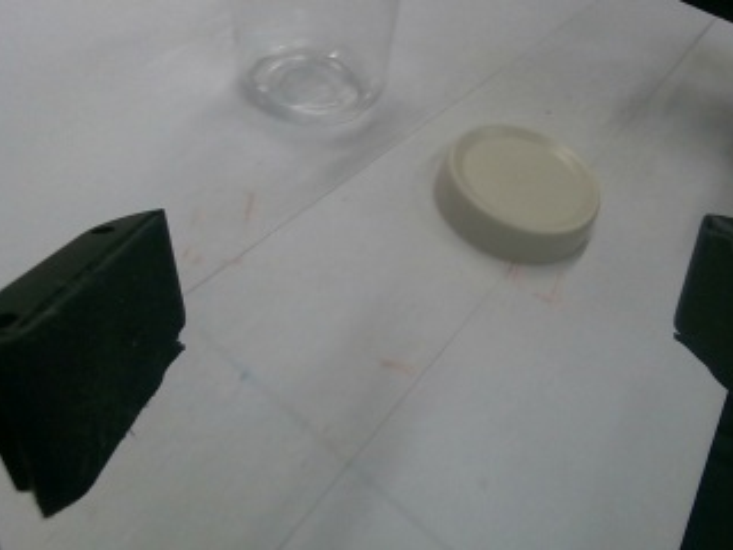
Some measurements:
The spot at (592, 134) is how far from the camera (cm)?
The camera is separated from the spot at (592, 134) by 31.4 centimeters.
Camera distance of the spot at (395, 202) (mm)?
The spot at (395, 202) has a depth from the camera of 249 millimeters.
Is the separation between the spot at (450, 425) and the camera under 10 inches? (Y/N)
Y
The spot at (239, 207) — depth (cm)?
Looking through the camera, the spot at (239, 207) is about 23.4 centimeters away.
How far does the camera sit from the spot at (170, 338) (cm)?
The depth of the spot at (170, 338) is 8.6 centimeters.
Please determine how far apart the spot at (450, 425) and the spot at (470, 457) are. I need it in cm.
The real-world distance between the spot at (450, 425) and the spot at (470, 457) is approximately 1.3 centimeters.
